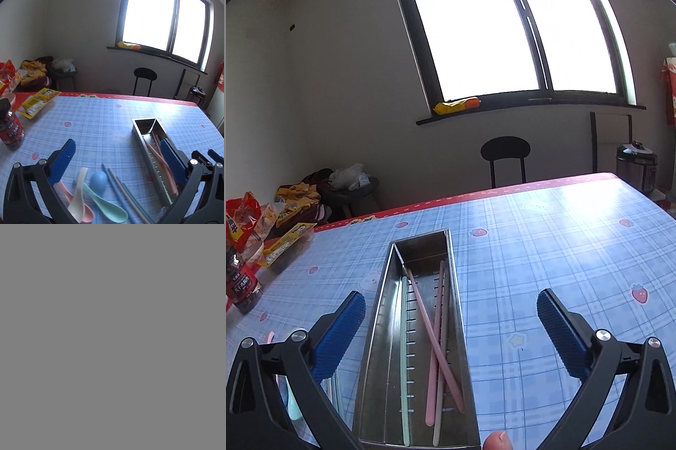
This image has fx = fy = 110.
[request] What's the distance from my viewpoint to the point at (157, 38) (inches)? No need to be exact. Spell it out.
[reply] forty inches
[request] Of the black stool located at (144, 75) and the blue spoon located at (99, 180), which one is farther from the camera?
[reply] the black stool
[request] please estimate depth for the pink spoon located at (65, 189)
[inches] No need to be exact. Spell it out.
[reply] seven inches
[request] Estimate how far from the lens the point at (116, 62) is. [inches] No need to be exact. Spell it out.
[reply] forty-three inches
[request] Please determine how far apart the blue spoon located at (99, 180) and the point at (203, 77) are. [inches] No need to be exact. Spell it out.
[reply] seventy-five inches
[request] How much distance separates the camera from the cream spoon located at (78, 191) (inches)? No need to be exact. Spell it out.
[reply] six inches
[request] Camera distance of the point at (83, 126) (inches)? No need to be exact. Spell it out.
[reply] fourteen inches
